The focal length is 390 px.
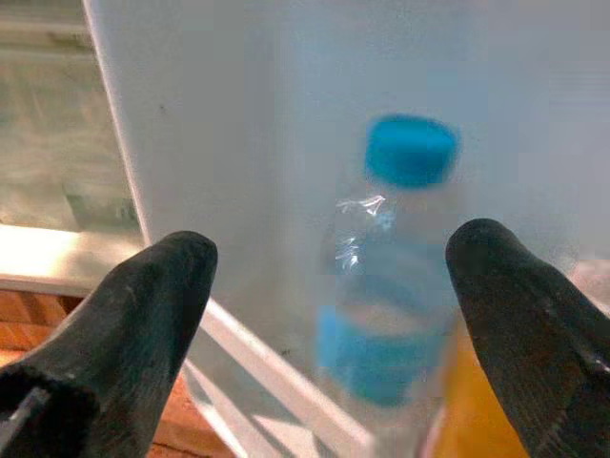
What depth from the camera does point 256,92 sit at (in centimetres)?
18.0

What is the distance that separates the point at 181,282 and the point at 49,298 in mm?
525

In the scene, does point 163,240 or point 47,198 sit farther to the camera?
point 47,198

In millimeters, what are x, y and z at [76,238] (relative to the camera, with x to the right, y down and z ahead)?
(-290, 18, 493)

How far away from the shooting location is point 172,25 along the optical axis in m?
0.143

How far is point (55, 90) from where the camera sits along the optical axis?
0.402m

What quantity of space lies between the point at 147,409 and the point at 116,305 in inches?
0.78

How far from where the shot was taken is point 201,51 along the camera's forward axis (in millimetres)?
155

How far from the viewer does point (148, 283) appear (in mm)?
68

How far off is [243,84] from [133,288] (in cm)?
13.2

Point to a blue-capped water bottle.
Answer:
[396,286]

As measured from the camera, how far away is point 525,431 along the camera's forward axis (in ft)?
0.224

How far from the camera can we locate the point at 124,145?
0.159m

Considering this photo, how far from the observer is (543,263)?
2.81 inches

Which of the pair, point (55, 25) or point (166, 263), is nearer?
point (166, 263)

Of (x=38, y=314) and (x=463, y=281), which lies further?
(x=38, y=314)

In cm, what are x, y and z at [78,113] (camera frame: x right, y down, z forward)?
(-24.2, -12.2, 41.6)

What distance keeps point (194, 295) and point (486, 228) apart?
2.77 inches
